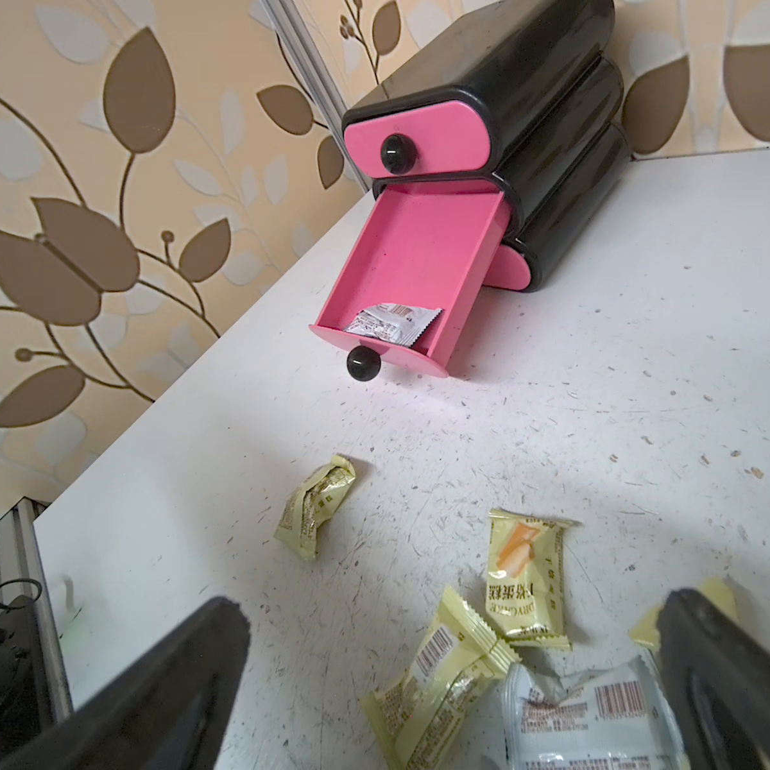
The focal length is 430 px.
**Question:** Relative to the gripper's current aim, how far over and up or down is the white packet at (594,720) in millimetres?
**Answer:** 68 millimetres right / 129 millimetres down

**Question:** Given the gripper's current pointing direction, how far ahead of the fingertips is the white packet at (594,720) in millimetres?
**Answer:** 48 millimetres

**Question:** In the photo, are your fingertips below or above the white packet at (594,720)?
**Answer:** above

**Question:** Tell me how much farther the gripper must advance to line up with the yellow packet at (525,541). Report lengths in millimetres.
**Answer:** 126 millimetres

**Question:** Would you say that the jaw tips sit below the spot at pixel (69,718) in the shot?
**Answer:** no

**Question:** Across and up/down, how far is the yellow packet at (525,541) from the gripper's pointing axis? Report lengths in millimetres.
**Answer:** 48 millimetres right / 106 millimetres down

